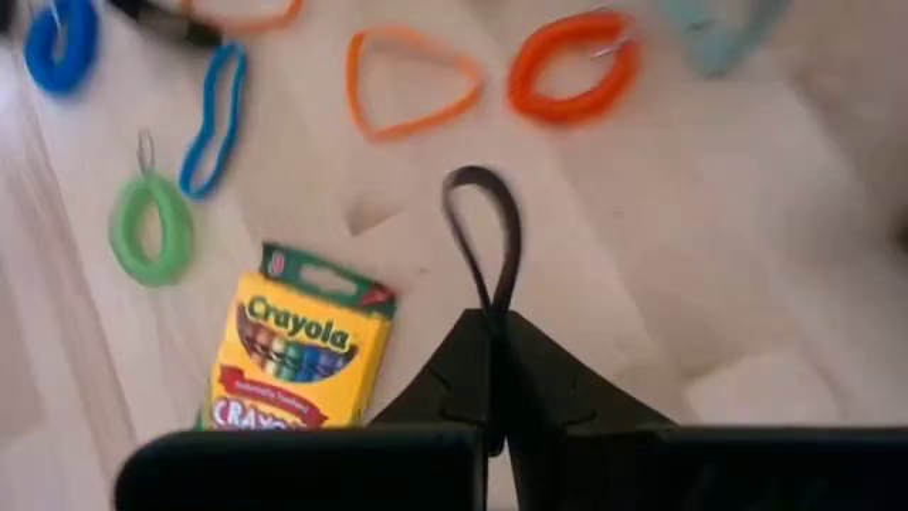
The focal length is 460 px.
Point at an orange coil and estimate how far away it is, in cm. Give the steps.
Pixel: (600, 26)
Edge pixels: (512, 67), (637, 67)
Apparent span = 637 - 512 = 125 px
True span ≈ 5.2 cm
Depth = focal length × true span / apparent span = 460 × 5.2 / 125 = 19.1 cm
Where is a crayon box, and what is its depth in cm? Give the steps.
Pixel: (294, 368)
Edge pixels: (224, 331), (374, 376)
Apparent span = √((374 - 224)² + (376 - 331)²) = 157 px
True span ≈ 7.1 cm
Depth = focal length × true span / apparent span = 460 × 7.1 / 157 = 20.8 cm
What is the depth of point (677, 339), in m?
0.18
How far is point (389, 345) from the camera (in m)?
0.20
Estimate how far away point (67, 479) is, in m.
0.23
